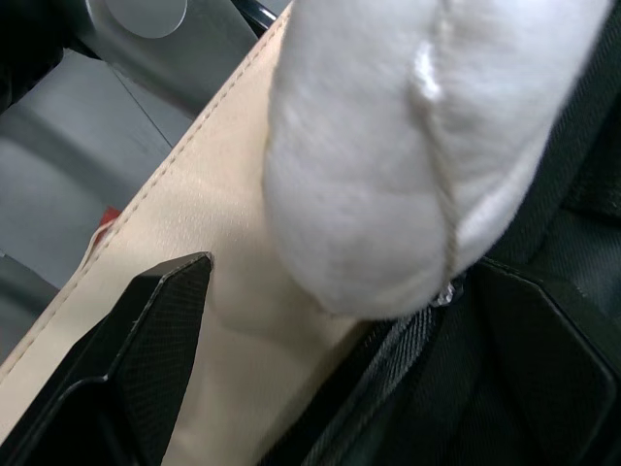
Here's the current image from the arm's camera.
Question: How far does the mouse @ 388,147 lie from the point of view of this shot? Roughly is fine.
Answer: 2in

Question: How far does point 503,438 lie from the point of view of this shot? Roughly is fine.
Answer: 3in

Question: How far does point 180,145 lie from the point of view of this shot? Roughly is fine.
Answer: 4in

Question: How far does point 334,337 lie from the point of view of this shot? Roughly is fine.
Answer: 4in

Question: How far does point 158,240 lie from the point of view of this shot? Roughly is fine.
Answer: 4in

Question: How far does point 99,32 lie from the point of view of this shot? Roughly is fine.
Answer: 9in

